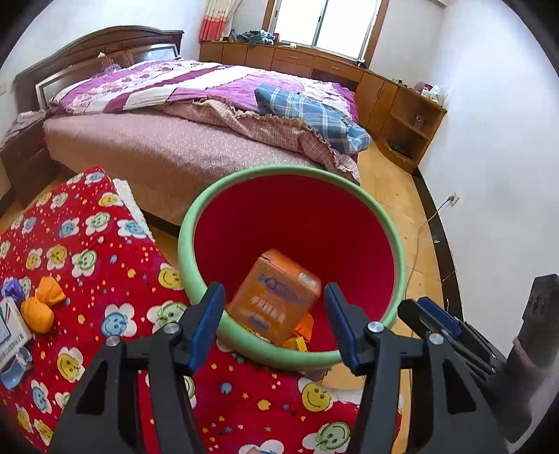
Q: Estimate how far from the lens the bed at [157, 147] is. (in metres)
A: ~0.537 m
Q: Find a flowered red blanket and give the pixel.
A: [104, 244]
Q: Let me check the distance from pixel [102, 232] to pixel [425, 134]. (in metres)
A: ~2.319 m
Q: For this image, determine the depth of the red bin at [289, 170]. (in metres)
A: ~0.280 m
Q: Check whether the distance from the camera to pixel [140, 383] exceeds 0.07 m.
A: Yes
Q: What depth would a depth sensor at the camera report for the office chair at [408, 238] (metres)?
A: I can't tell, because I don't see any office chair.
